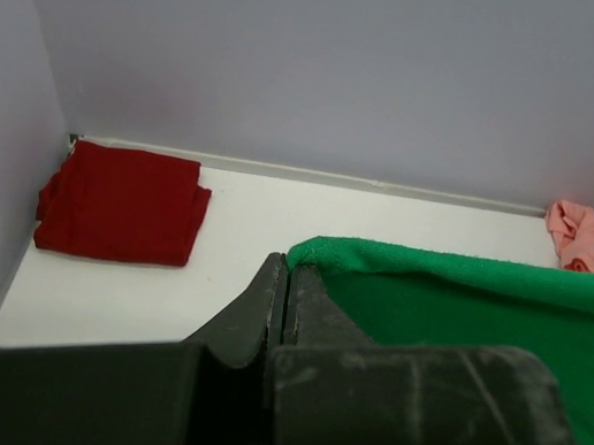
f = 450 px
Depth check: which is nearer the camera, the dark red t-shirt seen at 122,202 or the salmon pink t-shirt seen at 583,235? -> The dark red t-shirt.
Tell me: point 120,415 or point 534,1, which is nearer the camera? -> Point 120,415.
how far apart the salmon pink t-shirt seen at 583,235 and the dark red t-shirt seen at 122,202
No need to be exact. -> 90 cm.
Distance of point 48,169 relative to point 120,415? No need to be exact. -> 89 cm.
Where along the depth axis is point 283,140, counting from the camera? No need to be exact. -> 87 cm.
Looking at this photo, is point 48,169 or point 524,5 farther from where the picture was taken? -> Point 48,169.
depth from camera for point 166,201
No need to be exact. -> 78 cm.
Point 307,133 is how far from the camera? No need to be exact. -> 86 cm.
